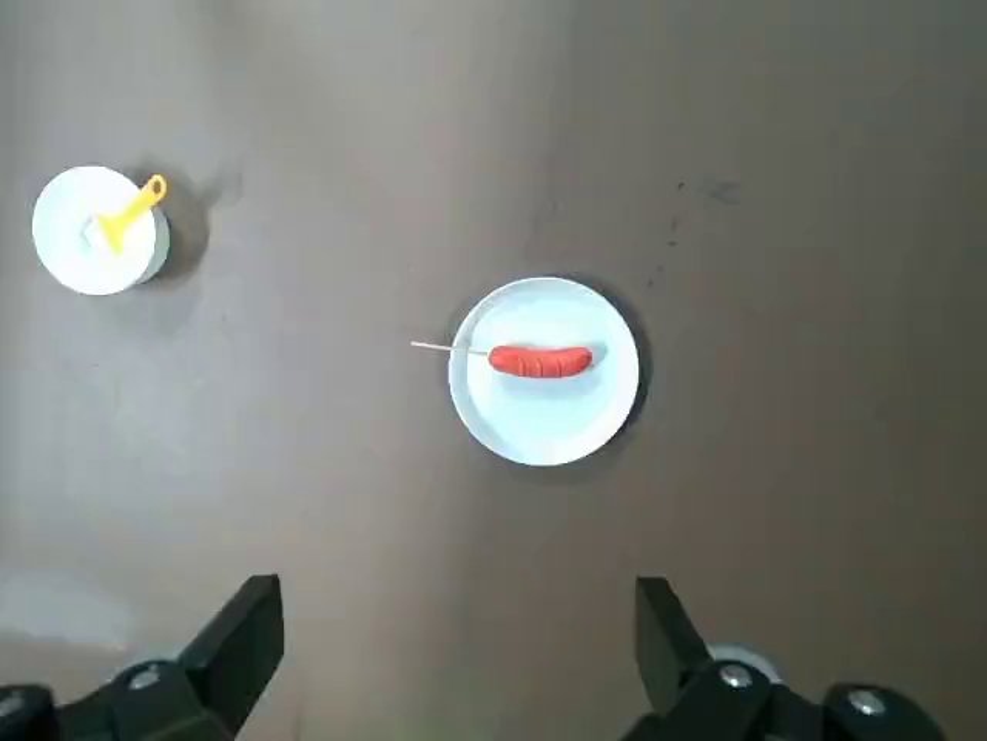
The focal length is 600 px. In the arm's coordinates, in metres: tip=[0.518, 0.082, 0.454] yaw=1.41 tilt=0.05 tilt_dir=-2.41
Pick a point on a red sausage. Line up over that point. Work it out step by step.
Red sausage: pixel (518, 362)
Spot straight below the gripper: (507, 390)
Error right in the image ≈ 0.012 m
Error up in the image ≈ 0.030 m
Image right, in the arm's axes = (cos(yaw), sin(yaw)) = (cos(1.41), sin(1.41)) = (0.160, 0.987)
Image up, in the arm's axes = (-sin(yaw), cos(yaw)) = (-0.987, 0.160)
Move = error right * image right + error up * image up = 0.012 * (0.160, 0.987) + 0.030 * (-0.987, 0.160) = (-0.028, 0.017) m
Goal = tip + move = (0.518, 0.082) + (-0.028, 0.017) = (0.490, 0.099) m
Distance to move = sqrt((-0.028)^2 + 0.017^2) = 0.033 m
Already lined up (within 0.02 m)? 0.033 >= 0.02, so no
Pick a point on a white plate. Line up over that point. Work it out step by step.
White plate: pixel (532, 420)
Spot straight below the gripper: (507, 390)
Error right in the image ≈ 0.026 m
Error up in the image ≈ -0.030 m
Image right, in the arm's axes = (cos(yaw), sin(yaw)) = (cos(1.41), sin(1.41)) = (0.160, 0.987)
Image up, in the arm's axes = (-sin(yaw), cos(yaw)) = (-0.987, 0.160)
Move = error right * image right + error up * image up = 0.026 * (0.160, 0.987) + (-0.030) * (-0.987, 0.160) = (0.034, 0.021) m
Goal = tip + move = (0.518, 0.082) + (0.034, 0.021) = (0.552, 0.103) m
Distance to move = sqrt(0.034^2 + 0.021^2) = 0.040 m
Already lined up (within 0.02 m)? 0.040 >= 0.02, so no
